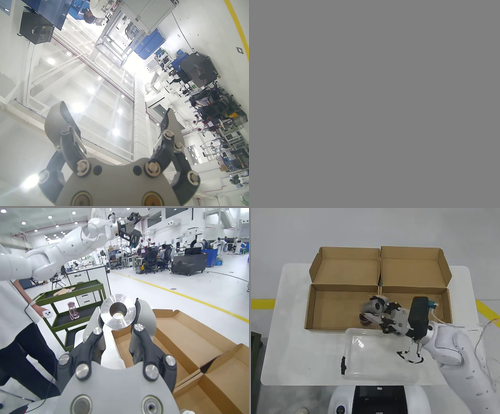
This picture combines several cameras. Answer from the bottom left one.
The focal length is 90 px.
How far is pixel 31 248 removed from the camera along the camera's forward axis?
5194 mm

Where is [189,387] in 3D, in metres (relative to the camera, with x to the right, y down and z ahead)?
(0.210, 0.240, 0.257)

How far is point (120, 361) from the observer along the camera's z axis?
31.7 cm

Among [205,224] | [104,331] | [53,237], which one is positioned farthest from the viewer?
[53,237]

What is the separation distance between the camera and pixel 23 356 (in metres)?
0.59

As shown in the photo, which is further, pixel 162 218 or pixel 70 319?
pixel 162 218

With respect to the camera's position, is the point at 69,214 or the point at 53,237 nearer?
the point at 69,214

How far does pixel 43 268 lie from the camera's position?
0.38 m

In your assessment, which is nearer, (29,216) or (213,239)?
(213,239)

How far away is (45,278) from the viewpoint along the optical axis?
42.2 centimetres

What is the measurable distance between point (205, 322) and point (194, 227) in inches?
122.61

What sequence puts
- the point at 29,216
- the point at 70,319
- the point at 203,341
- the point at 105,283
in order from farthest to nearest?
the point at 29,216, the point at 105,283, the point at 70,319, the point at 203,341

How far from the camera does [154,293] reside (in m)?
2.24

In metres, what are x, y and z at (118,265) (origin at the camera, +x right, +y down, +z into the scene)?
(-0.104, -2.667, 5.863)

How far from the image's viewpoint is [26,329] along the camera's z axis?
1.959 ft

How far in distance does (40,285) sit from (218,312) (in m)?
6.83

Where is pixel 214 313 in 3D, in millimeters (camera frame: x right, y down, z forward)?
(1418, 80, 1294)

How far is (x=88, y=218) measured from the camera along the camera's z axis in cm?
530.5

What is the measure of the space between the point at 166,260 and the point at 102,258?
3.59 meters

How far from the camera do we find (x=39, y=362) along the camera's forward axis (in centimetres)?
72.7

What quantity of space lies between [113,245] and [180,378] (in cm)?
658.8

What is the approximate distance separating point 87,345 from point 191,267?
3.62 m

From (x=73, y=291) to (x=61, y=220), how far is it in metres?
6.98
